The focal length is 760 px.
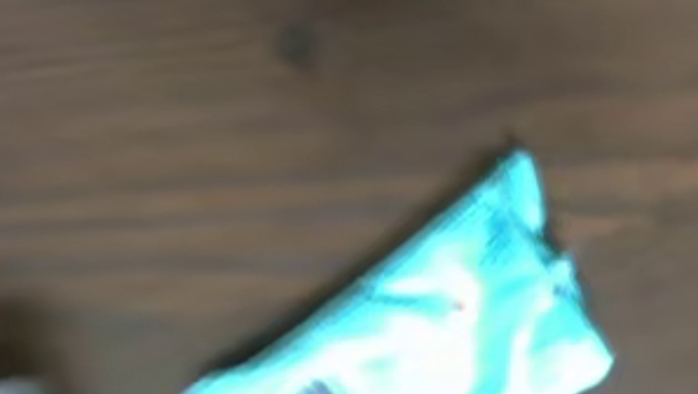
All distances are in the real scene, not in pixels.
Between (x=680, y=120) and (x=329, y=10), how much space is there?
0.131 m

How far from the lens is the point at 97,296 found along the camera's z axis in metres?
0.260

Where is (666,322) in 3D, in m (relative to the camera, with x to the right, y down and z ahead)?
(0.115, 0.045, 0.260)

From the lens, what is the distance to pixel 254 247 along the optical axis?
0.860ft

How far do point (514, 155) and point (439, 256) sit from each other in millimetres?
44

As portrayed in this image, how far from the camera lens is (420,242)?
24.8 cm

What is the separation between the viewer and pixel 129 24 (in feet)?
0.885

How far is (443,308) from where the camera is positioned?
0.241 meters

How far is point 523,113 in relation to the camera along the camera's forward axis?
0.267 metres

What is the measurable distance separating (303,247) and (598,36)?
0.129m

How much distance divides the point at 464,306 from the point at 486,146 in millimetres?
60

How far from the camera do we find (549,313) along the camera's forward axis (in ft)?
0.758

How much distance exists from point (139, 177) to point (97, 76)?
1.39 inches

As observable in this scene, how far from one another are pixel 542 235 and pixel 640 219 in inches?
1.47

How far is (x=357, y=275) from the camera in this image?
0.261m

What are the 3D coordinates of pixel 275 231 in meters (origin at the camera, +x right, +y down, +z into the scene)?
(-0.024, 0.012, 0.263)

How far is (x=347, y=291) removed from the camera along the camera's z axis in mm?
260

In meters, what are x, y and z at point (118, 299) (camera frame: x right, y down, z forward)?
(-0.074, 0.034, 0.260)
